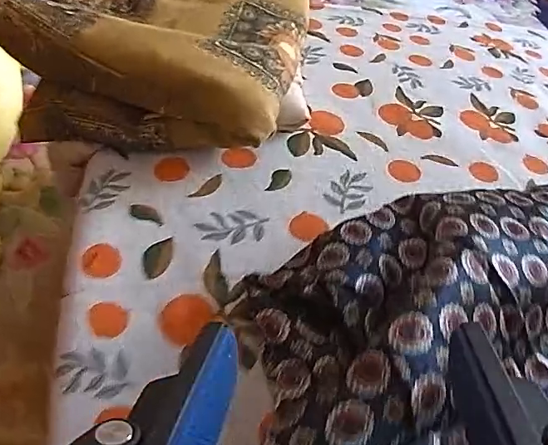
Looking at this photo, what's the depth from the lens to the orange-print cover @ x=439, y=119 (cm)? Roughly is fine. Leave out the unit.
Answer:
34
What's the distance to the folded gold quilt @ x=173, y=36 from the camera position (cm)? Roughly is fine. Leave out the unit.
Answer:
25
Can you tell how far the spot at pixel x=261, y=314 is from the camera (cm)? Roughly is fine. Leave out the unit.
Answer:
20
